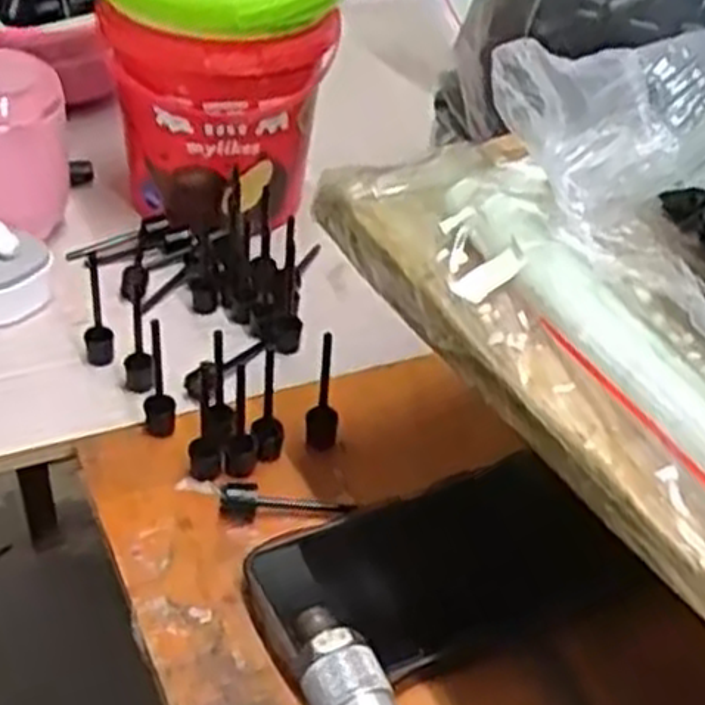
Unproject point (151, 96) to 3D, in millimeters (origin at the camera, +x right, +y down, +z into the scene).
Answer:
(-108, -136, 543)

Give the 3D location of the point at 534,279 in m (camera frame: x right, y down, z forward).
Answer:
(0.060, -0.024, 0.341)

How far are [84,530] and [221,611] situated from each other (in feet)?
3.35

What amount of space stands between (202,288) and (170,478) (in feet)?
0.45

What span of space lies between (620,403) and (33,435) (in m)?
0.28

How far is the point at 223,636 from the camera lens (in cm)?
38.8

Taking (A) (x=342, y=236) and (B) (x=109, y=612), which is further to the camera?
(B) (x=109, y=612)

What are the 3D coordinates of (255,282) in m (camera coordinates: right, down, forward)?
(-0.053, -0.038, 0.555)

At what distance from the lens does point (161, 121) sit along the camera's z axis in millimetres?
556

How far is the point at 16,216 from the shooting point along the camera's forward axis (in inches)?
22.76

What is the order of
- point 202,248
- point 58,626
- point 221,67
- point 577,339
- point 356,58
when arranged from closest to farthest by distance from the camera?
point 577,339
point 221,67
point 202,248
point 356,58
point 58,626

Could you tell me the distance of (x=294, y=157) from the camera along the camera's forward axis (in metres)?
0.59

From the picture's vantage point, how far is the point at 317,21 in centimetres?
54.5

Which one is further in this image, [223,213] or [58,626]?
[58,626]

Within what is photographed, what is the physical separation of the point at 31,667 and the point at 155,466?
2.655 feet

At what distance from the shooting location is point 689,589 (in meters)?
0.27

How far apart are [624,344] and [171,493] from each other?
0.724ft

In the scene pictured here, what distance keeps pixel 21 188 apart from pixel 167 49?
0.379 ft

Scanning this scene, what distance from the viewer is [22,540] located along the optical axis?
127.7 cm

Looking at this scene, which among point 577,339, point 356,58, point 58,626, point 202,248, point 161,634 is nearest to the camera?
point 577,339

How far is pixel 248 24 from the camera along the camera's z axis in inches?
20.37

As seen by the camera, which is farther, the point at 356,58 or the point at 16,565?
the point at 16,565

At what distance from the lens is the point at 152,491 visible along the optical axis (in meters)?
0.45
